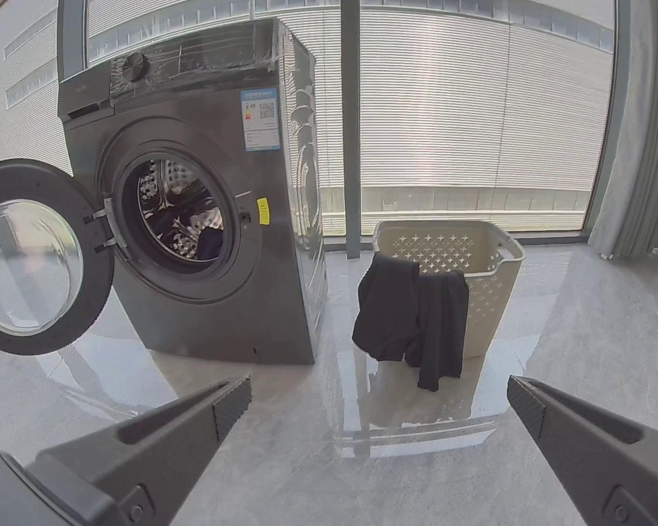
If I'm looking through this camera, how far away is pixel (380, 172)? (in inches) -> 49.6 in.
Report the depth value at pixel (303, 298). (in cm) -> 65.5 cm.
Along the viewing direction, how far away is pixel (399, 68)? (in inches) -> 39.6 in.
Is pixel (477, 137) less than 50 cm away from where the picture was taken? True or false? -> False.
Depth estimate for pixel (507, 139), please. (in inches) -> 43.5 in.
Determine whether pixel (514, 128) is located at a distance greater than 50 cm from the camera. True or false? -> True.
